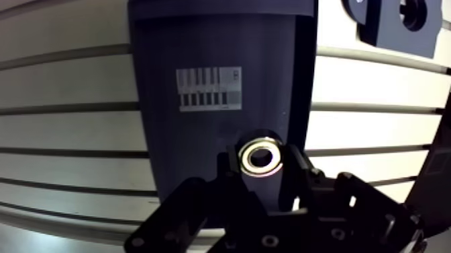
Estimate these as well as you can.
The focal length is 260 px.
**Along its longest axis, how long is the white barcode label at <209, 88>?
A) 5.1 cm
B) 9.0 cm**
A)

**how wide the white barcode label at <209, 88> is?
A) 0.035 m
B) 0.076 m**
A)

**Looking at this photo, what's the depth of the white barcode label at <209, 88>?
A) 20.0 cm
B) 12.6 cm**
A)

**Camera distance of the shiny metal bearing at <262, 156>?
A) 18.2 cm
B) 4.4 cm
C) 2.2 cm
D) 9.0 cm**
A)

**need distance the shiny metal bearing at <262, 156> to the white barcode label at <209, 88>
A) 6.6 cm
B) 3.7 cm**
A)

